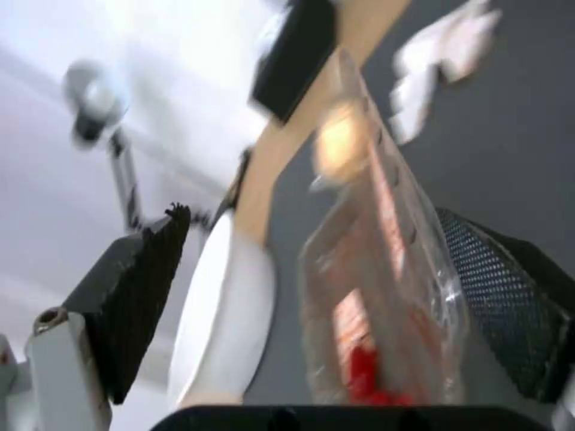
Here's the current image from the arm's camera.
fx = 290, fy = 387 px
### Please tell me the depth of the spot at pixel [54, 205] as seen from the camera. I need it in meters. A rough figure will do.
It's about 1.04 meters away.

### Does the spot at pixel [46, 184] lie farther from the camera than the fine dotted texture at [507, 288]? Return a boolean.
true

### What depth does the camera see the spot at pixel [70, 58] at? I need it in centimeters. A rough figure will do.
Its depth is about 78 centimeters.

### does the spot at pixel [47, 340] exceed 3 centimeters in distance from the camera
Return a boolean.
true

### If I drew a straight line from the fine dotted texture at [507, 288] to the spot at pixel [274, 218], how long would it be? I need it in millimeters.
That's roughly 476 millimeters.

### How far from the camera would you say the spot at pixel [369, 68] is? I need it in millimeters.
It's 419 millimeters away.

